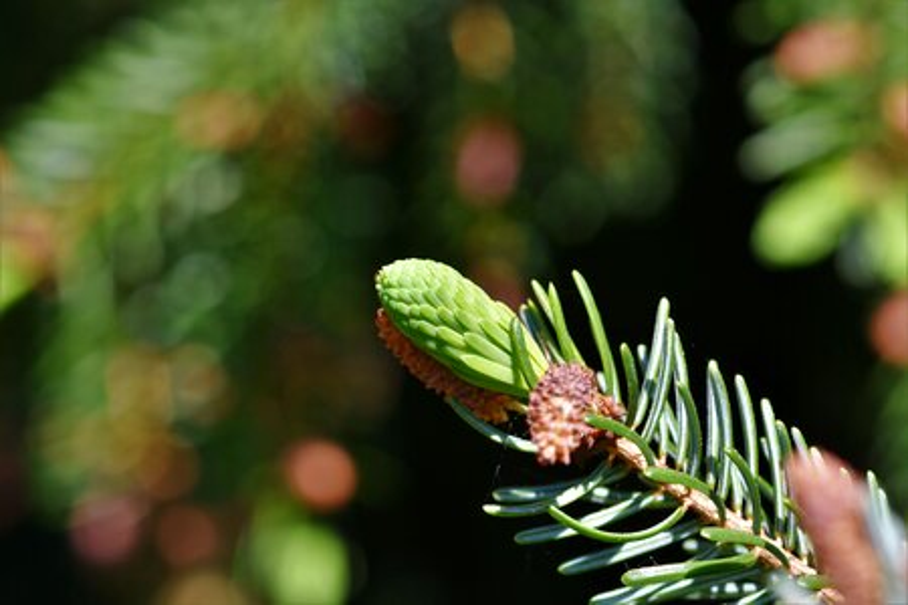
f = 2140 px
Straight-line distance, the green pine cone near x=457, y=323 to pixel x=721, y=454?
1: 4.2 cm
2: 7.1 cm
3: 2.5 cm
4: 1.5 cm
Answer:
1
If I drew a straight line from pixel x=418, y=337 to pixel x=418, y=293, how long would it be?
Answer:
0.6 cm
Looking at this photo, what's the depth of the green pine cone?
1: 169.1 cm
2: 30.5 cm
3: 95.5 cm
4: 54.0 cm
Answer:
2
Could you check if pixel x=721, y=454 is closer to the camera than 10 cm?
1: No
2: Yes
Answer:
1
